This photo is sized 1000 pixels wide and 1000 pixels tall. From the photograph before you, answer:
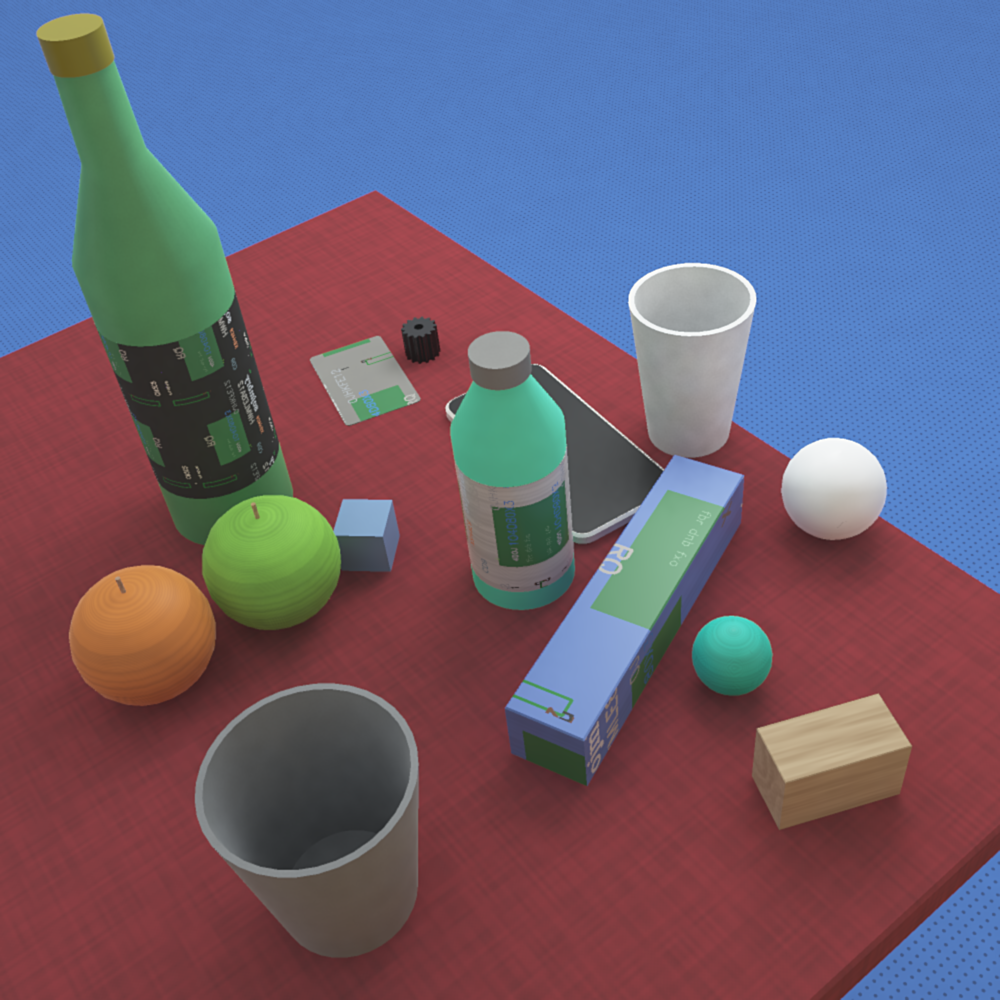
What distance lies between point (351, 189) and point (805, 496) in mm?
1824

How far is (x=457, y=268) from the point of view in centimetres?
91.6

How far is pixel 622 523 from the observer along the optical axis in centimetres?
69.6

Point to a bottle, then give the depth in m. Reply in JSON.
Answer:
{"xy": [513, 478], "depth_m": 0.591}

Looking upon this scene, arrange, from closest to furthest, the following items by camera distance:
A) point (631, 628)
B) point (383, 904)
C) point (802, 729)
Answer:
point (383, 904) → point (802, 729) → point (631, 628)

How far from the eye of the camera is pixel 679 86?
249.6cm

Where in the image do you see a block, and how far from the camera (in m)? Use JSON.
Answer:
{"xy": [830, 761], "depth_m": 0.527}

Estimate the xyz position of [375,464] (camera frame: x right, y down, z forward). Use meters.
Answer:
(-0.080, -0.023, 0.759)

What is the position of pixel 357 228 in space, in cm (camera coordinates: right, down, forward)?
(-11.7, -22.3, 97.3)

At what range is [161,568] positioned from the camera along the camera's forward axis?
0.625m

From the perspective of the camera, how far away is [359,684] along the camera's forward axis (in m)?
0.632

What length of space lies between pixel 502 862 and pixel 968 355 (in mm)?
1458

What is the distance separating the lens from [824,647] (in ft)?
2.041

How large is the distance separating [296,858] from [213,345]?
26.7 centimetres

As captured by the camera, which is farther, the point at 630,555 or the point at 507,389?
the point at 630,555

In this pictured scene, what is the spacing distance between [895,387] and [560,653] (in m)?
1.295

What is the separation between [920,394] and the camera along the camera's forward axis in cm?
171.7

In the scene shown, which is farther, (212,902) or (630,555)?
(630,555)

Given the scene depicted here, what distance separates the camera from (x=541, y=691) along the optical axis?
57.0cm
